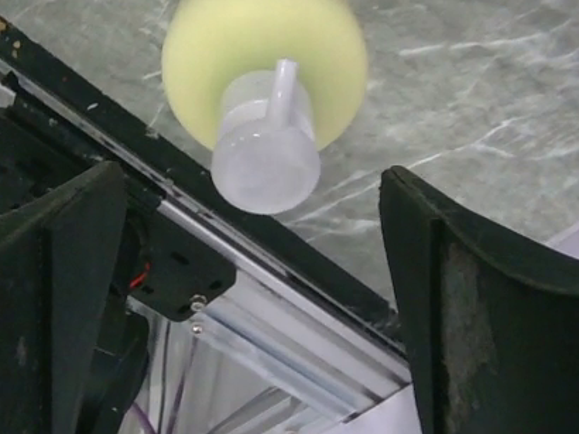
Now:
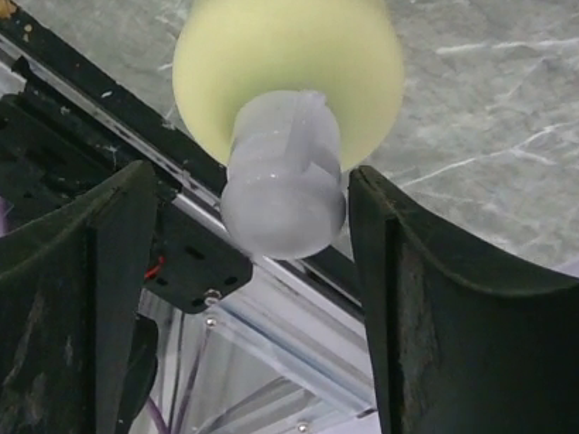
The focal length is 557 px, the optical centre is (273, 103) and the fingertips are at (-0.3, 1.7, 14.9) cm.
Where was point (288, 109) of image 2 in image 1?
[267, 82]
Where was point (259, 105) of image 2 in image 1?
[241, 82]
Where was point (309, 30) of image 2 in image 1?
[283, 20]
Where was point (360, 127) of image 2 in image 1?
[330, 108]
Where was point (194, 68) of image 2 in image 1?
[181, 57]
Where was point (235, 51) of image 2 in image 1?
[218, 41]
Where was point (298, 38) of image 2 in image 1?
[274, 27]
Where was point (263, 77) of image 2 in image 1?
[244, 61]
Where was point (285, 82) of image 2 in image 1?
[264, 64]
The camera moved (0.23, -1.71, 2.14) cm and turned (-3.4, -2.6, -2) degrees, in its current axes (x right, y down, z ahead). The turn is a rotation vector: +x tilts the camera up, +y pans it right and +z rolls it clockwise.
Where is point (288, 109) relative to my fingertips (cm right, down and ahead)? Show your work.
In image 1: (267, 82)
Lens distortion: small
Corrected for the turn = (267, 82) rotated by (3.4, 2.6, 2) degrees = (294, 49)
Shift in y = 49 - 109 = -60 px
Pixels from centre = 49 - 103 = -54 px
Depth = (focal length * move down - pixels from centre * move ahead) / shift = (557 * (-1.71) - (-54) * 2.14) / (-60) = (-952.47 - (-115.56)) / (-60) = -836.91 / (-60) = 13.9 cm
Right of the camera = (x - centre x) * depth / focal length = (288 - 273) * 13.9 / 557 = 0.4 cm
Down from the camera = (y - centre y) * depth / focal length = (109 - 103) * 13.9 / 557 = 0.1 cm
Offset = (right, down, depth) - fingertips = (0.4, 0.1, 13.9) - (-0.3, 1.7, 14.9) = (0.7, -1.6, -1.0) cm
Between the fingers? maybe
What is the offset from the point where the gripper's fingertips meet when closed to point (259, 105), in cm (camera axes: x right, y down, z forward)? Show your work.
In image 1: (241, 82)
Lens distortion: small
Corrected for the turn = (241, 82) rotated by (3.4, 2.6, 2) degrees = (268, 48)
Shift in y = 48 - 105 = -57 px
Pixels from centre = 48 - 103 = -55 px
Depth = (focal length * move down - pixels from centre * move ahead) / shift = (557 * (-1.71) - (-55) * 2.14) / (-57) = (-952.47 - (-117.7)) / (-57) = -834.77 / (-57) = 14.6 cm
Right of the camera = (x - centre x) * depth / focal length = (259 - 273) * 14.6 / 557 = -0.4 cm
Down from the camera = (y - centre y) * depth / focal length = (105 - 103) * 14.6 / 557 = 0.1 cm
Offset = (right, down, depth) - fingertips = (-0.4, 0.1, 14.6) - (-0.3, 1.7, 14.9) = (-0.1, -1.6, -0.3) cm
Between the fingers? maybe
